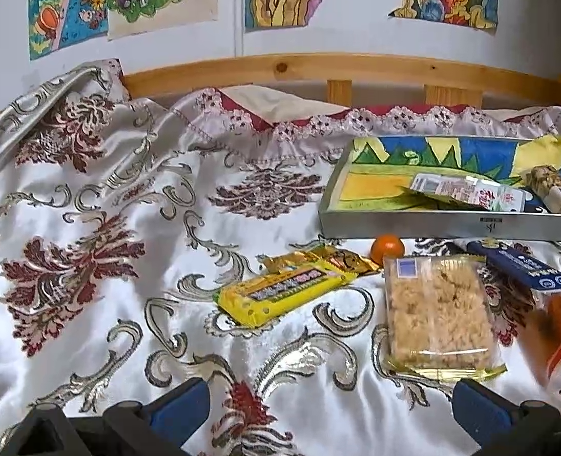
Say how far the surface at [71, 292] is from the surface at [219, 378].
About 176 millimetres.

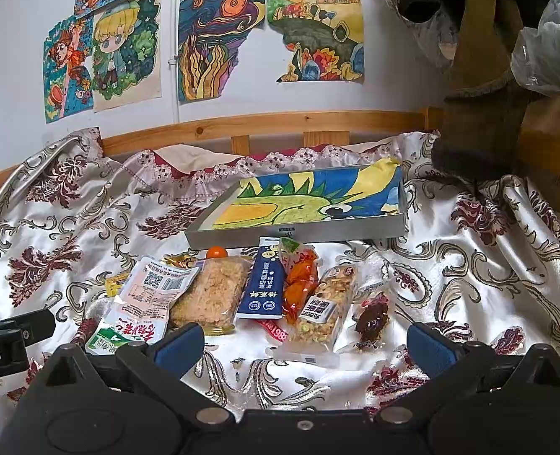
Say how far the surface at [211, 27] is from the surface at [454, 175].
About 749 millimetres.

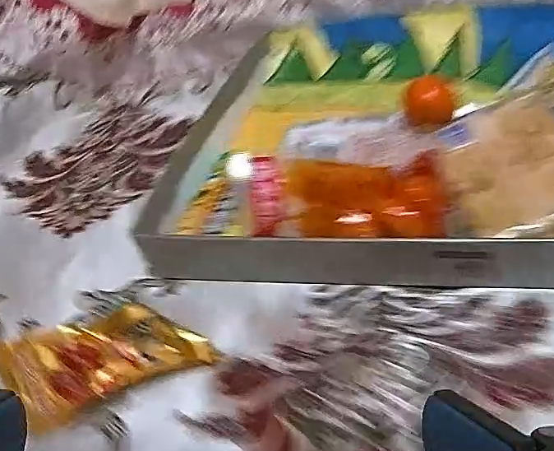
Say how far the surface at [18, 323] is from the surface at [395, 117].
About 254 millimetres.

